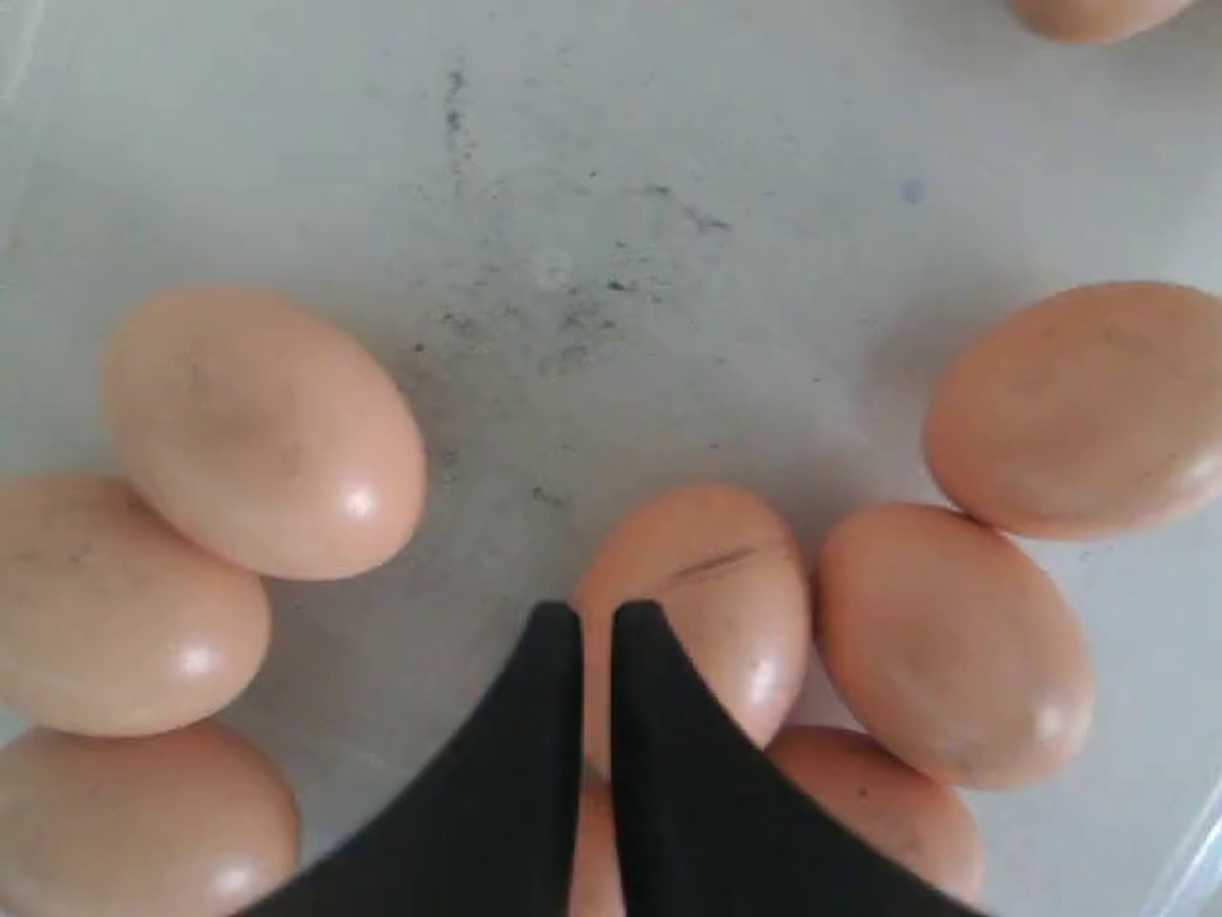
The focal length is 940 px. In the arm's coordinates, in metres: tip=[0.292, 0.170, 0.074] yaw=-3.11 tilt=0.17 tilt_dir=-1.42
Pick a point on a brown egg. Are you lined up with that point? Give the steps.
Brown egg: pixel (951, 644)
Going straight down, the gripper lands at: (605, 557)
Error right in the image ≈ 0.056 m
Error up in the image ≈ -0.009 m
Image right, in the arm's axes = (cos(yaw), sin(yaw)) = (cos(-3.11), sin(-3.11)) = (-1.000, -0.032)
Image up, in the arm's axes = (-sin(yaw), cos(yaw)) = (0.032, -1.000)
Move = error right × image right + error up × image up = 0.056 × (-1.000, -0.032) + (-0.009) × (0.032, -1.000) = (-0.056, 0.007) m
Target = tip + move = (0.292, 0.170) + (-0.056, 0.007) = (0.236, 0.177) m
Distance to move = √((-0.056)² + 0.007²) = 0.056 m
Lined up (within 0.02 m)? 0.056 ≥ 0.02, so no
